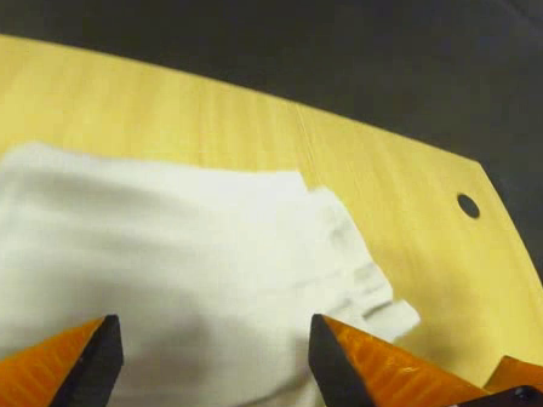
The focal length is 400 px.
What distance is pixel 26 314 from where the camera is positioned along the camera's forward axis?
21.7 cm

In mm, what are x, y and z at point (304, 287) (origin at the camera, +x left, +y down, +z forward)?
(-31, 85, 337)

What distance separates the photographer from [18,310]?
8.48 inches

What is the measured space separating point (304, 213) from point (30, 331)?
27.3 centimetres

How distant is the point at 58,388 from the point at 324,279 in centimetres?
28.7

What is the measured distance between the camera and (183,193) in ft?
1.102

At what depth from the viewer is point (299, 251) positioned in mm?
359

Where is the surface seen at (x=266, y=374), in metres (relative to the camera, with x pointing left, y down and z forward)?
(0.000, 0.150, 0.272)

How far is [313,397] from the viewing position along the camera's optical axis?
0.886 ft

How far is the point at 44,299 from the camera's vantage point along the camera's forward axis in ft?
0.754

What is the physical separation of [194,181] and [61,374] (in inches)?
10.51

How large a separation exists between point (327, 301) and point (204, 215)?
142 millimetres

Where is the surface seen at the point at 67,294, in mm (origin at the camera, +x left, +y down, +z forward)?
(141, 77, 241)

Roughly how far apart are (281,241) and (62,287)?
19.6 centimetres

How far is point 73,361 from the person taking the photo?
0.105 m

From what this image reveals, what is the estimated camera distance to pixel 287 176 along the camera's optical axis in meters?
0.407

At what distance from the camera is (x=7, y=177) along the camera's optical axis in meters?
0.264

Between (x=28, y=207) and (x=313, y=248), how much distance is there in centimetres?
25.6
